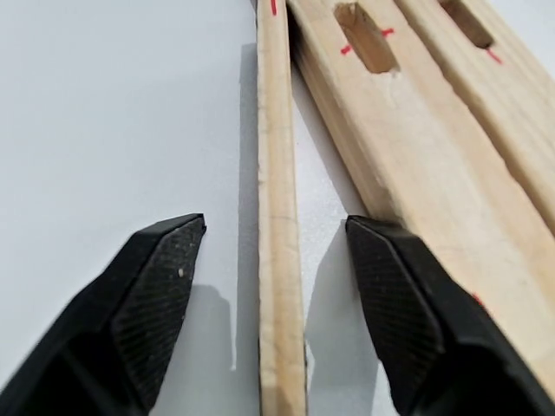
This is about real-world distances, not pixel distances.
Input: need distance point 369,74 to point 225,106
Output: 64 millimetres.
Input: How far off is point 277,79 from whoever took this picture?
Output: 93 millimetres.
Input: does the camera sit more than 200 millimetres from point 448,178
Reply YES or NO.
Output: NO.
Input: Compare the depth of point 335,383 and point 369,74. Which is farther?
Output: Point 369,74.
Input: From where this photo was taken, how far away is point 225,106?
Output: 123 millimetres.
Input: Depth to point 525,174, please.
Output: 98 millimetres.
